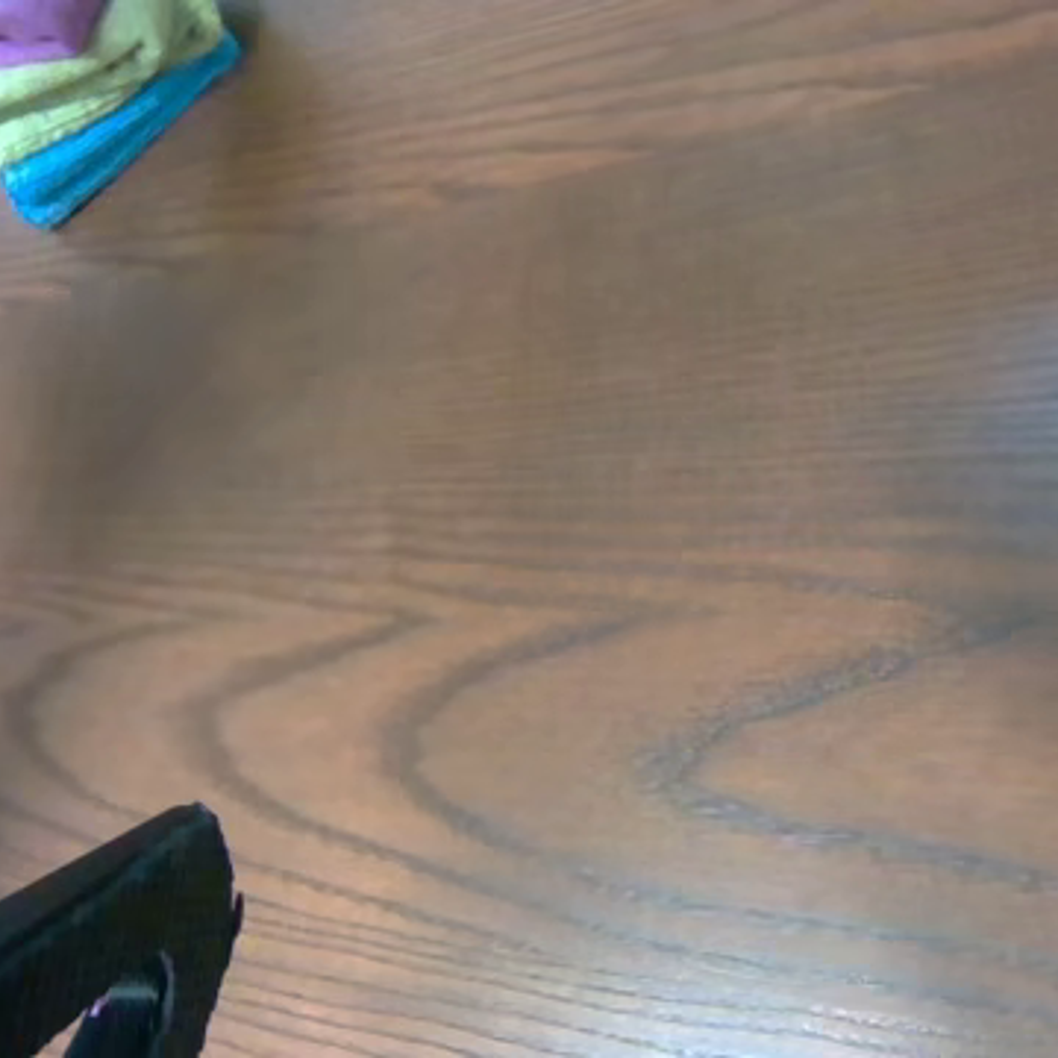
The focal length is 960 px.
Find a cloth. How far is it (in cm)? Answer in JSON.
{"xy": [57, 177], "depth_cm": 50.5}
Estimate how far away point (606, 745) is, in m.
0.276
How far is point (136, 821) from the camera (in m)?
0.344
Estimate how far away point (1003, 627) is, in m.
0.241
